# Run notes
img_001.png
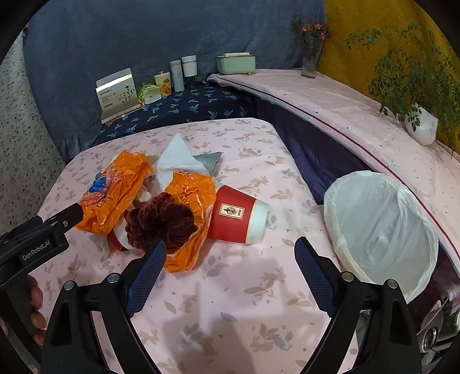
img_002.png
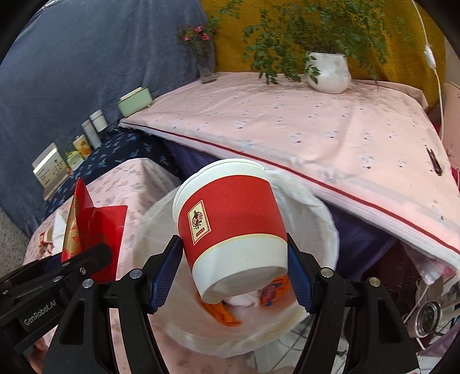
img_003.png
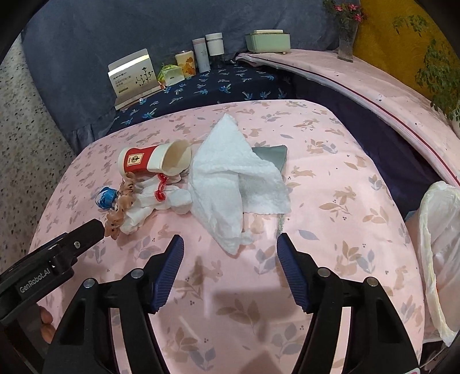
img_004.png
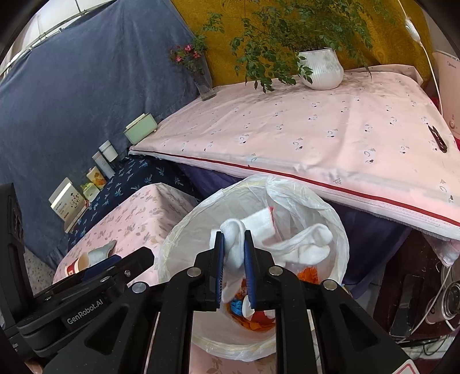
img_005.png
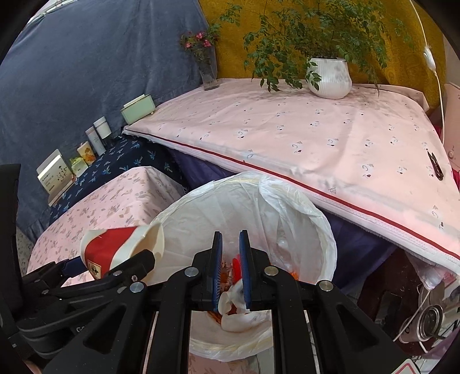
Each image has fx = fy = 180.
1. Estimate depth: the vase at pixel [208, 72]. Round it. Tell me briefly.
Roughly 90 cm.
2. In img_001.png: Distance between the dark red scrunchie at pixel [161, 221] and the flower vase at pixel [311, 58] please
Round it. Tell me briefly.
Estimated: 119 cm.
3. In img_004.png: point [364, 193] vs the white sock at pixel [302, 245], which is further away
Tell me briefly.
That's point [364, 193].
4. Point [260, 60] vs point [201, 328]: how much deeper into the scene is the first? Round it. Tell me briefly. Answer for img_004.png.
About 28 cm.
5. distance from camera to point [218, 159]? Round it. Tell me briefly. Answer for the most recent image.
Somewhere near 34 cm.
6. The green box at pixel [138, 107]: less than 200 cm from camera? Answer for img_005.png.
yes
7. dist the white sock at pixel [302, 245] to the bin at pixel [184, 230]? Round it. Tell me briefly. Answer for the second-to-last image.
20 cm or so.
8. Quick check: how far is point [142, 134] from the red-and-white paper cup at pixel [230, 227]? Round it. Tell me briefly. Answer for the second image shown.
Approximately 82 cm.
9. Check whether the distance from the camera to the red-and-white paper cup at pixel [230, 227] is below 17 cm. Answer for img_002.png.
yes
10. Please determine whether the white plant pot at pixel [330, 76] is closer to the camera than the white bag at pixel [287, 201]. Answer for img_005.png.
no
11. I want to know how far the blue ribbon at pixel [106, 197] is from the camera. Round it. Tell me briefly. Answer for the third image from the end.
About 18 cm from the camera.
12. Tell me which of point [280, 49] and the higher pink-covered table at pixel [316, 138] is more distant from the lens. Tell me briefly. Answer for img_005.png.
Point [280, 49].
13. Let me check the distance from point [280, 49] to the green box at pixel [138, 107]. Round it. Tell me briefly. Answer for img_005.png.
About 76 cm apart.
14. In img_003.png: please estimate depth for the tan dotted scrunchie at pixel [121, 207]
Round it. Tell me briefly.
15 cm.
